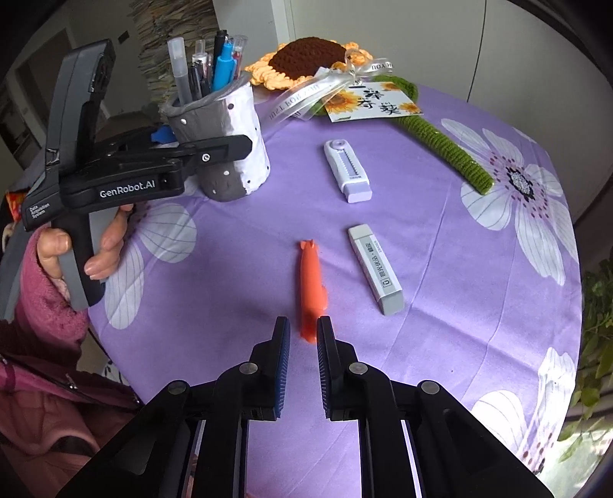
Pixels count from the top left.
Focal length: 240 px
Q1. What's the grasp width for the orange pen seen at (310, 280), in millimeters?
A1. 17 millimeters

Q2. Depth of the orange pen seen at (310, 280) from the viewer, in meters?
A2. 0.150 meters

